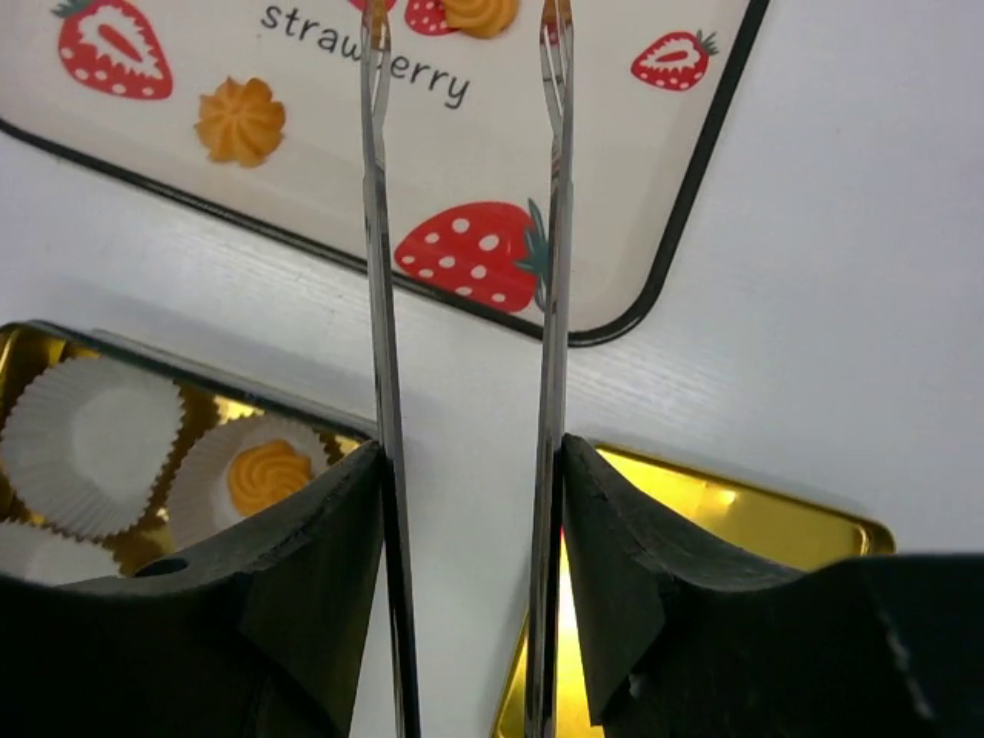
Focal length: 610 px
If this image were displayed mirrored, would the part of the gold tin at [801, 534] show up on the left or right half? Left
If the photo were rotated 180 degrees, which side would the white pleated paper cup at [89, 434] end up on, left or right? Right
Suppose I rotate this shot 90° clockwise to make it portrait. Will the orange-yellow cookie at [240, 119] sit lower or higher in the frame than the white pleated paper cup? Lower
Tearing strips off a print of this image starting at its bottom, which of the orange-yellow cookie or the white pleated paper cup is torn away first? The white pleated paper cup
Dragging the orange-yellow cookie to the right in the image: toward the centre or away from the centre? Toward the centre
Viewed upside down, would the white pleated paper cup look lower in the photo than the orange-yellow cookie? No
